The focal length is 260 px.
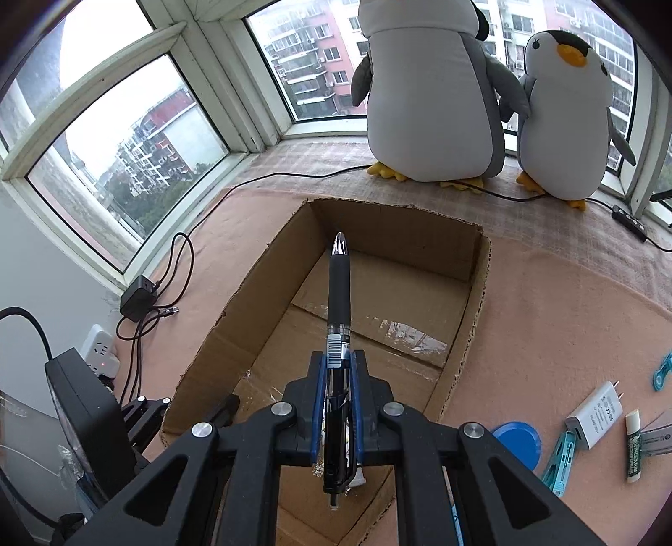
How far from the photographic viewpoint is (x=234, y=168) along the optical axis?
0.486 meters

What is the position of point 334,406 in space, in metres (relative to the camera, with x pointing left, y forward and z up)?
(0.001, 0.100, -0.047)

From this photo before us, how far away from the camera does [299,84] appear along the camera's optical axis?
39.7 centimetres

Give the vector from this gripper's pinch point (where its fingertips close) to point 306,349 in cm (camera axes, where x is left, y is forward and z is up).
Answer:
(2.8, 9.6, -1.5)

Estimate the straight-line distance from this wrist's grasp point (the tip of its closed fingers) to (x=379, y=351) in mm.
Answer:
81

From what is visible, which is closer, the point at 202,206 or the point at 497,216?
the point at 497,216

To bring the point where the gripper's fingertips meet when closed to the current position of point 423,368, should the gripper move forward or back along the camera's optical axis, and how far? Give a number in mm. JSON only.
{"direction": "forward", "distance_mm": 55}

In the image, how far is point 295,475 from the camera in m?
0.165

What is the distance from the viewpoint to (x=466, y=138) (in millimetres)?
218

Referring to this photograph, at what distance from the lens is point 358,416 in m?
0.074

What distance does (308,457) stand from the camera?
0.062 m

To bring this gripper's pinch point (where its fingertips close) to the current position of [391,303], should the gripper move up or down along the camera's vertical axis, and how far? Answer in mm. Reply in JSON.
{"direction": "up", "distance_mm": 27}

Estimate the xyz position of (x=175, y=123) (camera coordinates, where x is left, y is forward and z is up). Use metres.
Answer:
(0.329, 0.367, 0.342)

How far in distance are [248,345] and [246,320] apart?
26 millimetres

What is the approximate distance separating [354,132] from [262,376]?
42.3 cm

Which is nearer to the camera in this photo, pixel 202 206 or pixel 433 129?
pixel 433 129

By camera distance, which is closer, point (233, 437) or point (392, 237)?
point (233, 437)

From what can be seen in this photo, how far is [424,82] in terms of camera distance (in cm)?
18.5

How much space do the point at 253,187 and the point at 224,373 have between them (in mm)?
336

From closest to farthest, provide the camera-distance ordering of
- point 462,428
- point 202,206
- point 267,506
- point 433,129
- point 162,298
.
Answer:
point 267,506 → point 462,428 → point 433,129 → point 162,298 → point 202,206

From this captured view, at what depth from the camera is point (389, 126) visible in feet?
0.820

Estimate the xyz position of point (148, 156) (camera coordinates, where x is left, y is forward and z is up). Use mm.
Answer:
(370, 353, 265)

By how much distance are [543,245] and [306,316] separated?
25.7 cm

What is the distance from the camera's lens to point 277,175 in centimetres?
41.4

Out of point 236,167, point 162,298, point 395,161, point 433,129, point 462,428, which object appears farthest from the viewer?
point 236,167

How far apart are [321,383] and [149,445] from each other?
0.301m

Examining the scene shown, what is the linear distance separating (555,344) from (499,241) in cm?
11.8
